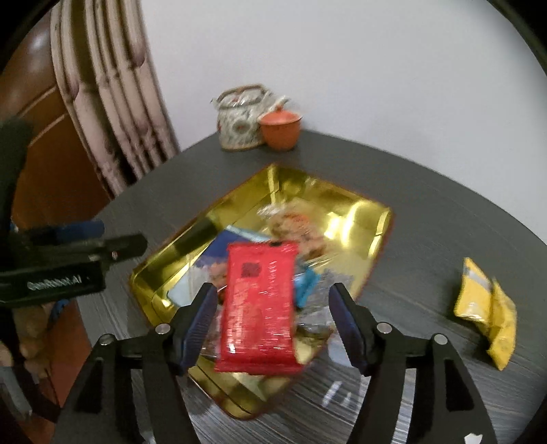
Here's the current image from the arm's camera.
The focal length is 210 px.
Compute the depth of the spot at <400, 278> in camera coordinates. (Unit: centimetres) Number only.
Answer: 19.4
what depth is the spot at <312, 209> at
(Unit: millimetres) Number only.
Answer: 271
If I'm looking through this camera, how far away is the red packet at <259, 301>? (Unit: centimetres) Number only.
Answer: 14.8
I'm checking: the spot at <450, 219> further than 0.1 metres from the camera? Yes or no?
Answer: yes
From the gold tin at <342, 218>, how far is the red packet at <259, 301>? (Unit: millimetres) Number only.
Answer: 160
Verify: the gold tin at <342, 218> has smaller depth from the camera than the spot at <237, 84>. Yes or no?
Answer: yes
